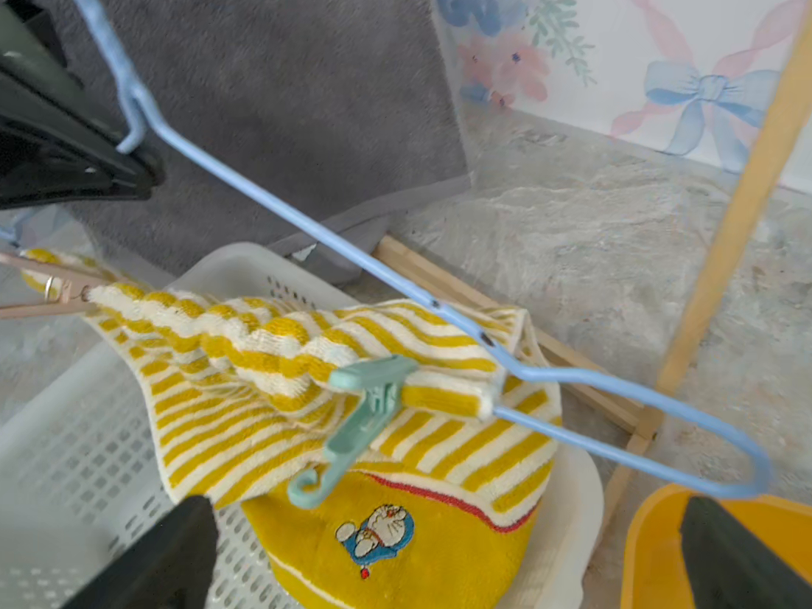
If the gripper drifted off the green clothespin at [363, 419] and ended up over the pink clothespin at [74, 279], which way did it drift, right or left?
Left.
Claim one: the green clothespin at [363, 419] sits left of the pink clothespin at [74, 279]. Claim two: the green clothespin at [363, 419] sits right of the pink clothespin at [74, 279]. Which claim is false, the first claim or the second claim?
The first claim.
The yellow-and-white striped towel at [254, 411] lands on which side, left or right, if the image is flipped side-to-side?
Right.
